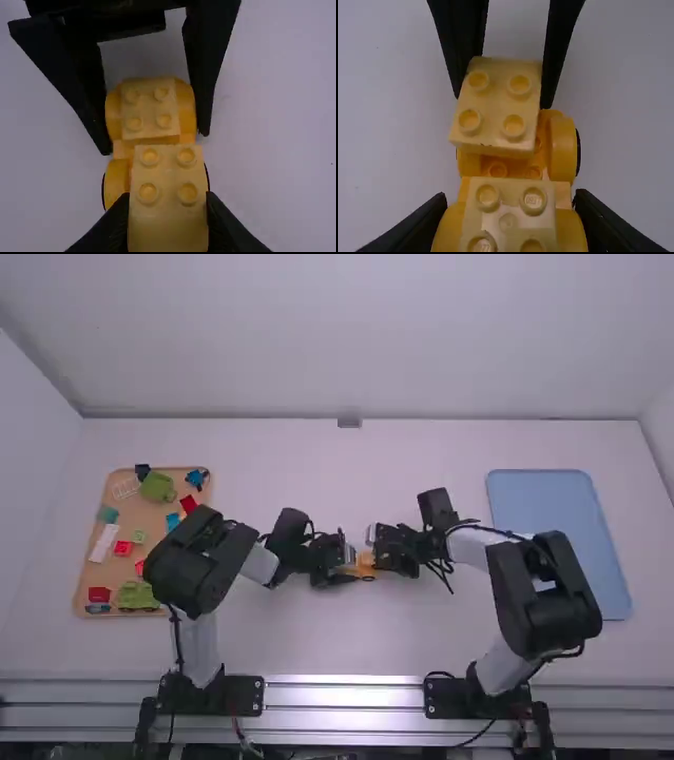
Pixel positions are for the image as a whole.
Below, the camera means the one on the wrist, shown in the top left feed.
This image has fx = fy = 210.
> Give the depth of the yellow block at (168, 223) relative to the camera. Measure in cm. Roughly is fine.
8cm.
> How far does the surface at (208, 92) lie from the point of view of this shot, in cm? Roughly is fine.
12cm.
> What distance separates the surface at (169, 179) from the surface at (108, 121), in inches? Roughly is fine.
2in.
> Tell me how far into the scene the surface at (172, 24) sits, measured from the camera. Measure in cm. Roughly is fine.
19cm.
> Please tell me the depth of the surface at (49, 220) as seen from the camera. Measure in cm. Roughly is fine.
13cm.
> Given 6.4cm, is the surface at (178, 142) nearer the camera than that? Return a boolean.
False
